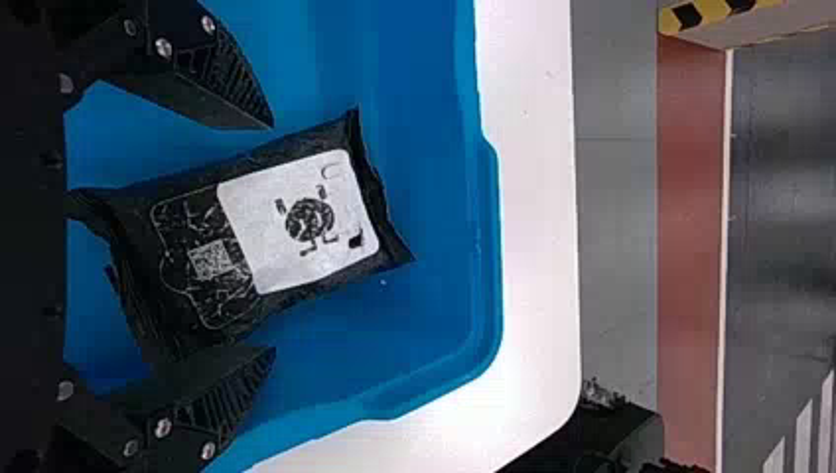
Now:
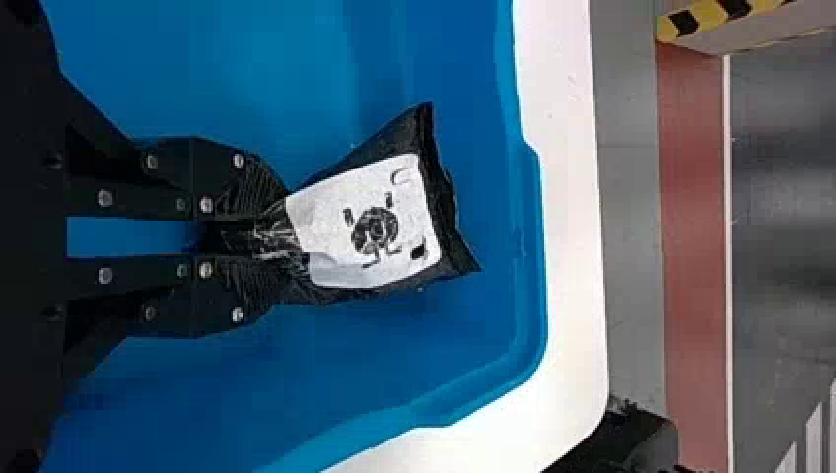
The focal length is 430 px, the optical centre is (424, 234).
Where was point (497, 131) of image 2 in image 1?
[455, 127]
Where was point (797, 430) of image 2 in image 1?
[787, 425]
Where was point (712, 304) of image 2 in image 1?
[706, 300]
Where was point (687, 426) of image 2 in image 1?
[676, 419]
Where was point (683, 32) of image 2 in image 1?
[685, 25]
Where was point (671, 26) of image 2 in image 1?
[673, 19]
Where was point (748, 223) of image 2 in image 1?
[745, 219]
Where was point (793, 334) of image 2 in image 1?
[787, 330]
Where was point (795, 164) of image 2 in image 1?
[796, 161]
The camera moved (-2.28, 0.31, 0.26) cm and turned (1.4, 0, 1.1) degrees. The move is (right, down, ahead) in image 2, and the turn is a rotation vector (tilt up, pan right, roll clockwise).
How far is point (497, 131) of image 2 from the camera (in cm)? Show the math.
In image 1: (455, 127)
Lens distortion: small
With the camera's turn undone = (455, 127) rotated by (-1.4, 0, -1.1) degrees = (453, 138)
Parallax in x = 453 - 497 = -44 px
Pixels from centre = 453 - 424 = 29 px
Depth = (focal length * move right - pixels from centre * move ahead) / parallax = (430 * (-2.28) - 29 * 0.26) / (-44) = (-980.4 - 7.54) / (-44) = -987.94 / (-44) = 22.5 cm
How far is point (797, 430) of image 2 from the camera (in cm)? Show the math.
In image 1: (787, 425)
Lens distortion: small
With the camera's turn undone = (787, 425) rotated by (-1.4, 0, -1.1) degrees = (795, 431)
Parallax in x = 795 - 797 = -2 px, too small to triangulate
Estimated depth ~ 384.1 cm
